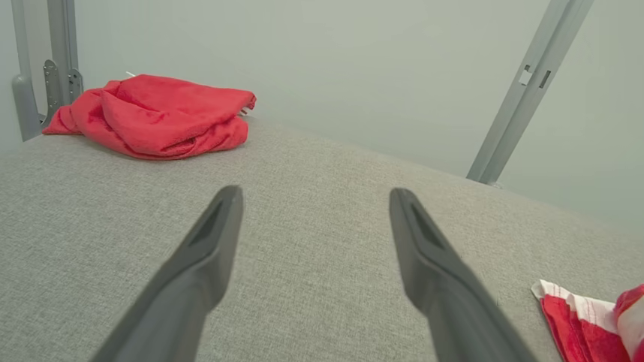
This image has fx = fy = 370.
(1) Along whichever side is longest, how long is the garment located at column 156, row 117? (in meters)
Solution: Roughly 0.187 m at its longest.
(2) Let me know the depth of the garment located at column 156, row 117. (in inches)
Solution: 14.9 in or so.
